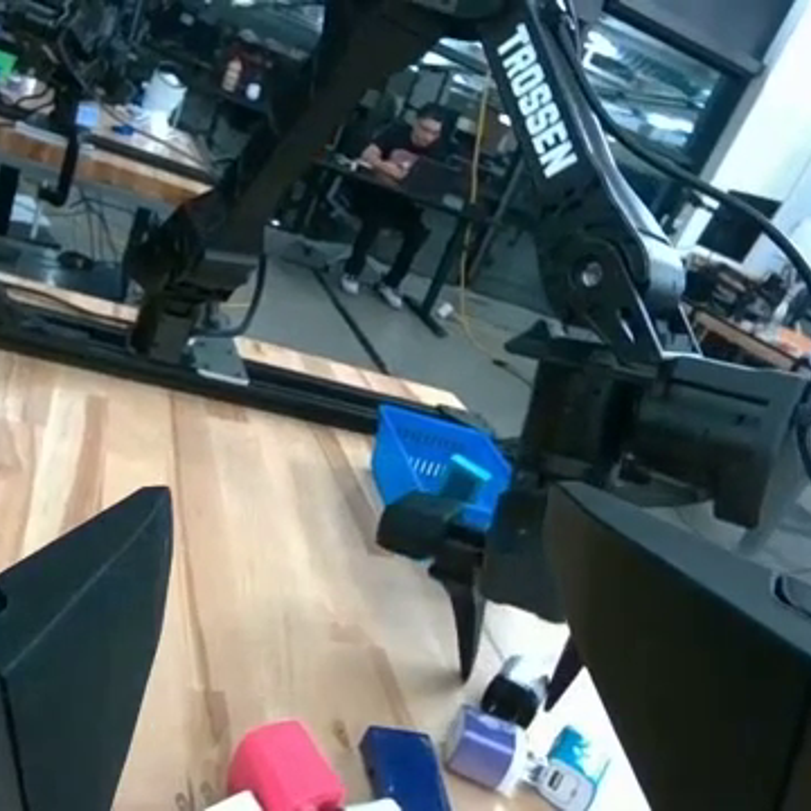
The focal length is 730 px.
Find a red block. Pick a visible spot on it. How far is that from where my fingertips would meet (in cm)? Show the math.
Where the fingertips would meet: pixel (380, 524), depth ≈ 10.9 cm
Red block: pixel (280, 769), depth ≈ 31.2 cm
Ahead = object depth - fingertip depth = 31.2 - 10.9 = 20.3 cm
Right of the fingertips ≈ -2.3 cm
Down from the fingertips ≈ 14.0 cm
Straight-line distance = sqrt(ahead^2 + right^2 + down^2) = sqrt(20.3^2 + (-2.3)^2 + 14.0^2) = 24.8 cm
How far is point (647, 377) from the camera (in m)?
0.357
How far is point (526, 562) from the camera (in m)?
0.374
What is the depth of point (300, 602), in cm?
46.9
